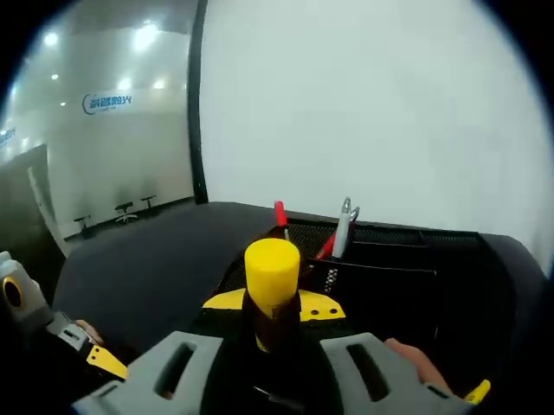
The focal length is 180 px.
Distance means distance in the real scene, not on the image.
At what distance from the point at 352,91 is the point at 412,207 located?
324 millimetres

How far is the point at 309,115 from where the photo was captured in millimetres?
455

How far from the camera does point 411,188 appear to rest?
34.6 centimetres

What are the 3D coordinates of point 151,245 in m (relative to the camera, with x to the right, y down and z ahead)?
(-0.310, 0.097, 0.378)

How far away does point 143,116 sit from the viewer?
1.867ft

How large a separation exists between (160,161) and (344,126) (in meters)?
0.74

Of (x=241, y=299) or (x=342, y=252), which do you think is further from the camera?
(x=342, y=252)

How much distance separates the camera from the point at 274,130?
537 mm

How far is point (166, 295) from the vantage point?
21.1 centimetres

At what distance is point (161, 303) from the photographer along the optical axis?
0.19 m

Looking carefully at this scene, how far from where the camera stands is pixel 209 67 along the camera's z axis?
2.104 feet

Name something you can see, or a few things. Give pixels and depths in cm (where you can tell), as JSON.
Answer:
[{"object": "silver-clipped pen", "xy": [344, 227], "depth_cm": 15.1}, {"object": "red pen", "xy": [280, 216], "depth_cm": 18.1}, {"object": "glue stick", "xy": [271, 277], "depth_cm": 8.6}, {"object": "holder", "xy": [381, 260]}]

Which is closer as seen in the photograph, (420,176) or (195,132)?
(420,176)

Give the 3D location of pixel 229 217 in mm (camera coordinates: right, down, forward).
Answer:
(-143, 32, 568)

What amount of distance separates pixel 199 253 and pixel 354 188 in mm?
398

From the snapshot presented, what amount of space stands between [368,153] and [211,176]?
66.3 centimetres

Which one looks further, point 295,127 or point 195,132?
point 195,132

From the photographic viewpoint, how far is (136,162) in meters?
0.59
